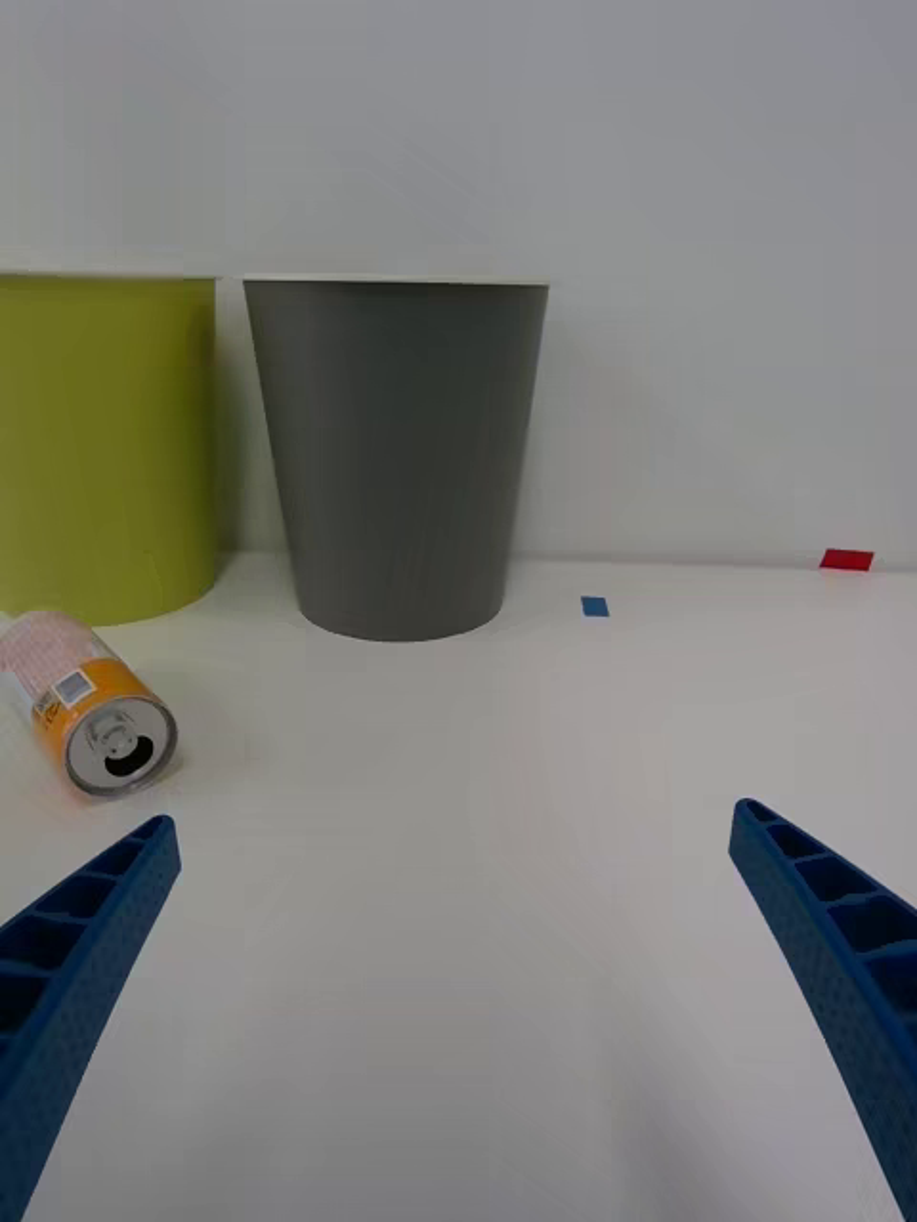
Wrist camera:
width of the gray bin seen at (400, 459) in cm? Round it. Number only.
17
Compute the depth of the light green bin seen at (107, 451) in camera coordinates. Use cm. Round it. Number only.
47
I want to know how far the gray bin seen at (400, 459) is from the light green bin seen at (107, 451). Use cm. Round it. Number only.
19
Estimate depth: the gray bin seen at (400, 459). Use cm. Round it. Number only.
45
